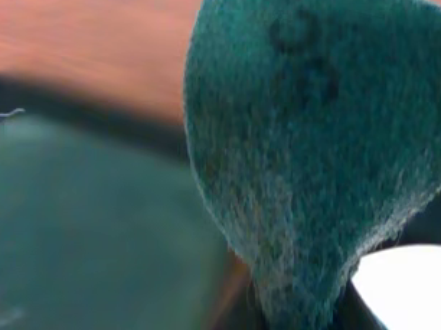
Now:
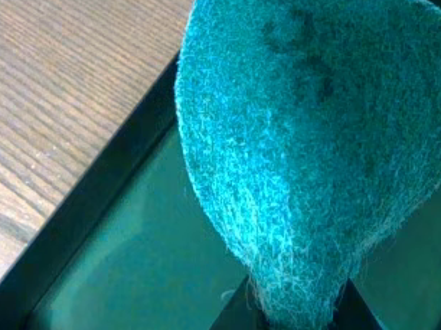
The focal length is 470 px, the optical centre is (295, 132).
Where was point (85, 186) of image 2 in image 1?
out of view
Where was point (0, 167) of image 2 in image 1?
out of view
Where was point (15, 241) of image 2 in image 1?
out of view
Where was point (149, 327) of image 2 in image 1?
out of view
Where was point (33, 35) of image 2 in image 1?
out of view
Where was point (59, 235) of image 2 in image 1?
out of view
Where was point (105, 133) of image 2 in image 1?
out of view
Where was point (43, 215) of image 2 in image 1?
out of view
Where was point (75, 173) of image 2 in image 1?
out of view
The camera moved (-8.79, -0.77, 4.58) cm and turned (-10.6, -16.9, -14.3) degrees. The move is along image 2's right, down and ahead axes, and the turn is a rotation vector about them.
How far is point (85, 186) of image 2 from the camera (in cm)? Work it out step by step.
Same point in image 1: out of view, so can't triangulate
Depth ≈ 23.2 cm
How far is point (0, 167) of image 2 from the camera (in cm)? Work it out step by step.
Same point in image 1: out of view, so can't triangulate
Depth ≈ 26.1 cm
